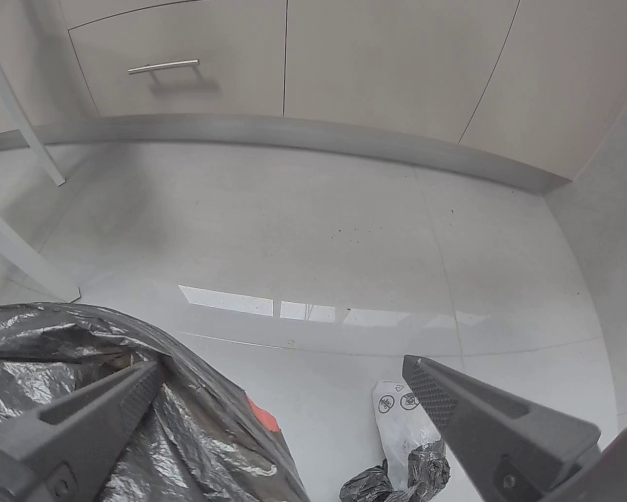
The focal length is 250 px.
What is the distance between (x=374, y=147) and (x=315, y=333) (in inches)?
17.97

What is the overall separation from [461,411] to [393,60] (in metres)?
0.487

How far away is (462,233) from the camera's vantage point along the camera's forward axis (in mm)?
503

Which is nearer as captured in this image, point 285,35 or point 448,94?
point 285,35

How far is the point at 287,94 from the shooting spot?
426 mm

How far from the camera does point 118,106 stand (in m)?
0.417

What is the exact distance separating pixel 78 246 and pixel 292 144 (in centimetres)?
53.0

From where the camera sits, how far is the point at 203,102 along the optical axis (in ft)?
1.421

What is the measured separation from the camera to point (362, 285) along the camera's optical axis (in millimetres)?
410

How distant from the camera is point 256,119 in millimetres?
527

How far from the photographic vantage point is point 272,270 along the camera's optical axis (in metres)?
0.404

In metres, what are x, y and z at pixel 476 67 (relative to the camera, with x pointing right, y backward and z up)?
(0.305, -0.349, 0.319)

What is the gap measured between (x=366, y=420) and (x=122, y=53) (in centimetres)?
75.0

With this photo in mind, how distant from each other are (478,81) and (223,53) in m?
0.471

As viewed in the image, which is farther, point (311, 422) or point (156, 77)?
point (156, 77)

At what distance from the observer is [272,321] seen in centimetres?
35.9

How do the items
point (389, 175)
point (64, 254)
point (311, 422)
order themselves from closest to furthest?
point (311, 422) → point (64, 254) → point (389, 175)

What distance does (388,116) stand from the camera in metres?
0.457

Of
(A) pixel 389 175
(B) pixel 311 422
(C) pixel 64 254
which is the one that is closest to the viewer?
(B) pixel 311 422

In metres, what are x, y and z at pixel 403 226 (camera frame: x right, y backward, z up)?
(0.179, -0.491, 0.046)

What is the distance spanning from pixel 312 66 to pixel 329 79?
0.128 ft

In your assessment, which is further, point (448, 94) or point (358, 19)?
point (448, 94)

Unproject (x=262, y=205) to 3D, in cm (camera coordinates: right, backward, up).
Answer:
(-9.7, -47.8, 8.8)
